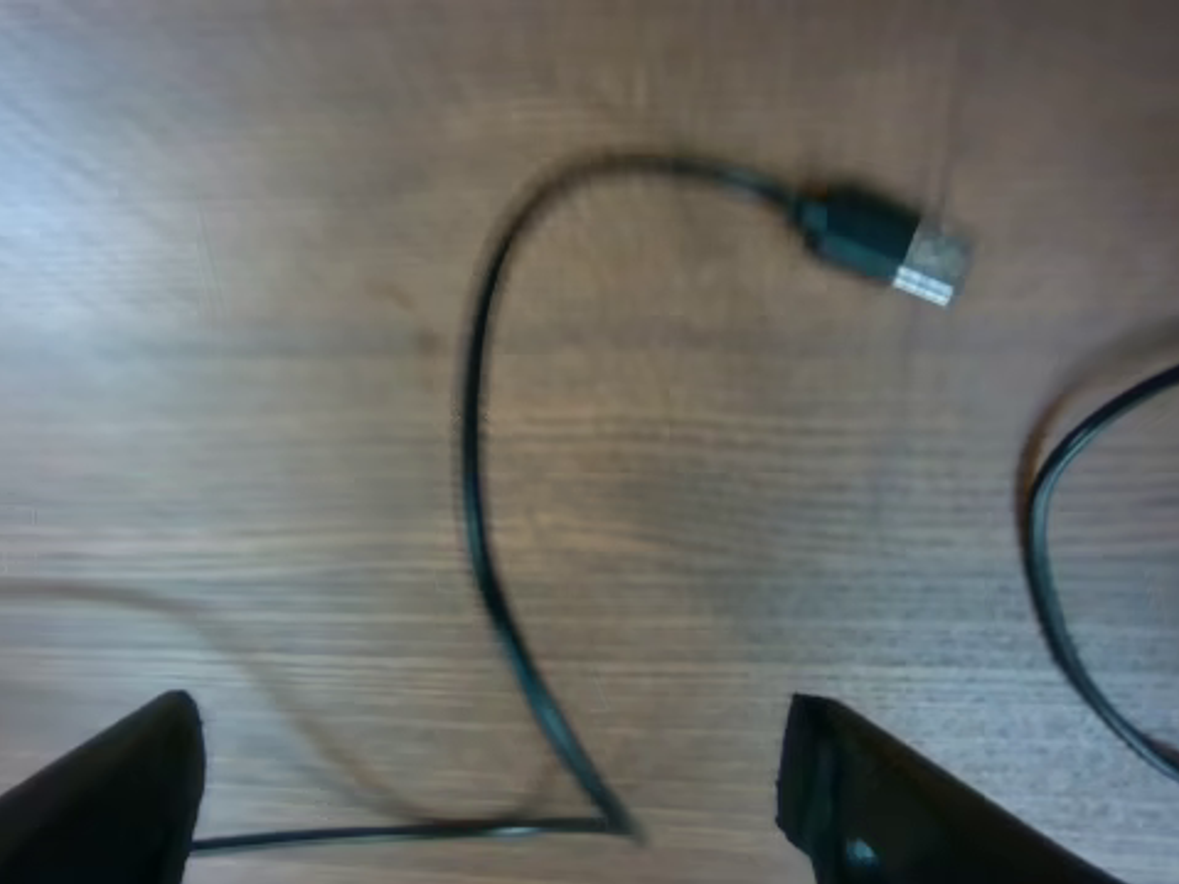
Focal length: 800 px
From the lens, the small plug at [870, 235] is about 15.6 cm away.
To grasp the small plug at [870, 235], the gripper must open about 1.4 cm.
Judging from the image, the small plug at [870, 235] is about 3.6 cm long.
